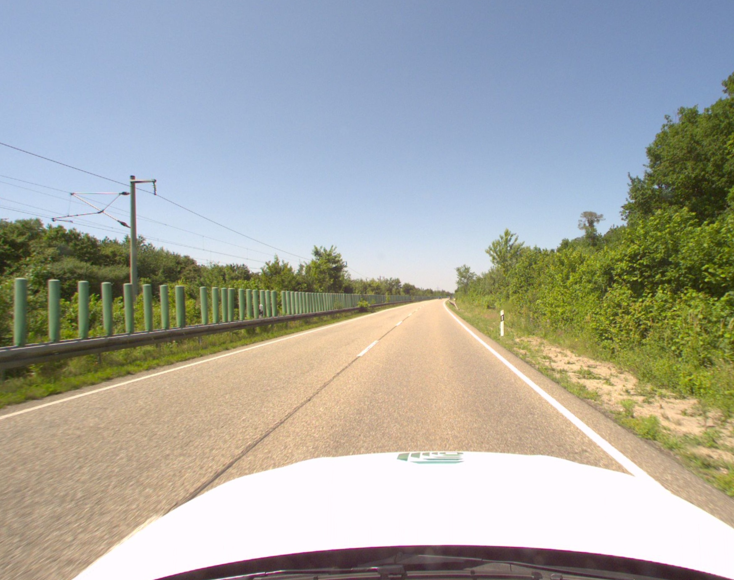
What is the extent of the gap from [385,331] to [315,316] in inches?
396

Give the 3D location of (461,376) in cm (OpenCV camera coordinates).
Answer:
(185, 165, 770)

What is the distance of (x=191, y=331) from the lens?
12995 mm

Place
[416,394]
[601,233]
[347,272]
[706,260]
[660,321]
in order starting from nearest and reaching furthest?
1. [416,394]
2. [706,260]
3. [660,321]
4. [347,272]
5. [601,233]

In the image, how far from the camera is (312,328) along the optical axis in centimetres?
2106

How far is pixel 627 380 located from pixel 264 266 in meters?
28.6

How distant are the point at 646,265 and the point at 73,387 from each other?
12997mm

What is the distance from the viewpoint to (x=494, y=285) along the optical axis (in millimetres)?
39058

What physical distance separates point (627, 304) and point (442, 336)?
690 cm

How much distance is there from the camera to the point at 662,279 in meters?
9.70

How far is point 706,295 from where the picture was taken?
805 centimetres

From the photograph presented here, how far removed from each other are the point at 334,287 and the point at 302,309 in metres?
19.7

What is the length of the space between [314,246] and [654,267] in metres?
36.2

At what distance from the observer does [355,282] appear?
53.4m

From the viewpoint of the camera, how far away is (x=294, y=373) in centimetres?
852

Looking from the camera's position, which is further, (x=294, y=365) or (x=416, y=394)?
(x=294, y=365)

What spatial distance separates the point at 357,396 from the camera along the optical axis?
6224 mm

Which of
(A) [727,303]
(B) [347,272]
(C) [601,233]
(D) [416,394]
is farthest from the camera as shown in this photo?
(C) [601,233]

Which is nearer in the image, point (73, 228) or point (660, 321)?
point (660, 321)

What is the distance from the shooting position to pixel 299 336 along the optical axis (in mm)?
16789

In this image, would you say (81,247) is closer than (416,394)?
No

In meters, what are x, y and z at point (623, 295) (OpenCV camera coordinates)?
(7.56, 0.15, 11.07)

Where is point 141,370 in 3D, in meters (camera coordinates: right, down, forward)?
(-4.74, 1.71, 9.53)
